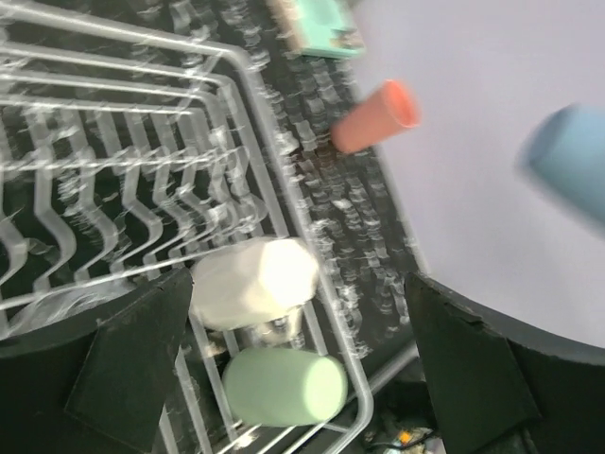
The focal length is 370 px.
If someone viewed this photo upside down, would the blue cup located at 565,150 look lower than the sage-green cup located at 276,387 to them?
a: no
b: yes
b: yes
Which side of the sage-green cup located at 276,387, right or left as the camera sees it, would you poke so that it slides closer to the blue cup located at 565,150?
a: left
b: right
a: left
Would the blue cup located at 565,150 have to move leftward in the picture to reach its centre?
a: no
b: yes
b: yes
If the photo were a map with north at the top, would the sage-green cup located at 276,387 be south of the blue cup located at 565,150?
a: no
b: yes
b: yes
